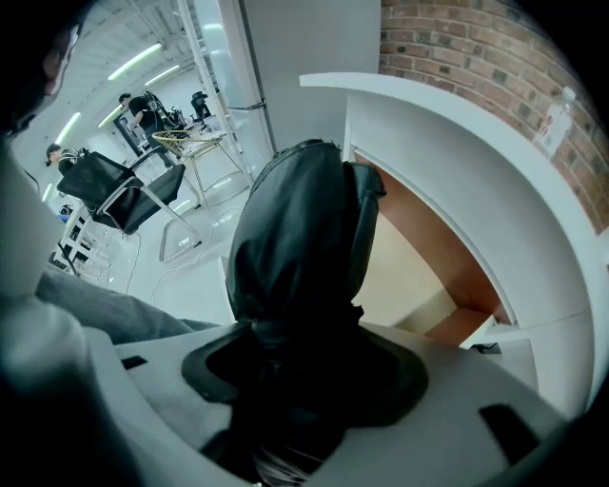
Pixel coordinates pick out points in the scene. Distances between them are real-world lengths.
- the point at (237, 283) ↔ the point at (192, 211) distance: 1.463 m
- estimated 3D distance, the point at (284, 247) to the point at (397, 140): 0.144 m
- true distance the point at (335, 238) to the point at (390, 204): 0.189 m
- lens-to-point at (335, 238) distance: 0.075 m
